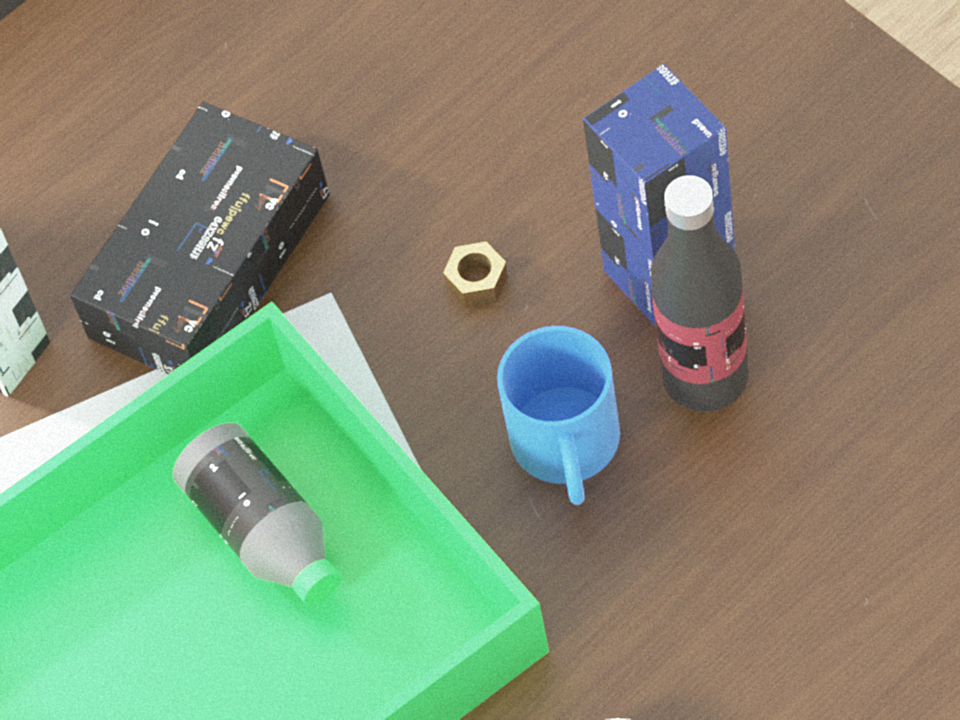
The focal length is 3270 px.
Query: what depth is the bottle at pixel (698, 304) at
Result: 2.13 m
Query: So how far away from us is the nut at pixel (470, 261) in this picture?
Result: 2.33 m
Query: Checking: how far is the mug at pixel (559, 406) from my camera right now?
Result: 2.27 m
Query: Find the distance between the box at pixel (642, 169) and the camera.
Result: 2.13 m
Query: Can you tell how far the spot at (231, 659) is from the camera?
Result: 2.20 m
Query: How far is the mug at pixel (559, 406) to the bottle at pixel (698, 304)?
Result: 0.17 m
